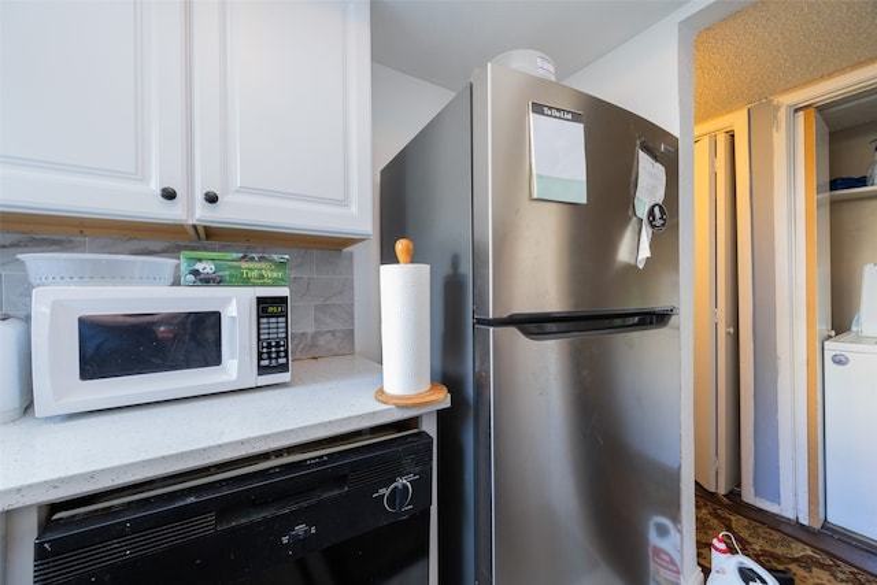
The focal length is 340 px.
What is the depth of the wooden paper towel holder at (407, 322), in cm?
79.6
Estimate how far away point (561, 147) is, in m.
0.799
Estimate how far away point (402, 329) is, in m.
0.794
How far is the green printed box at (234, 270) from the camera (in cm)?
90.9
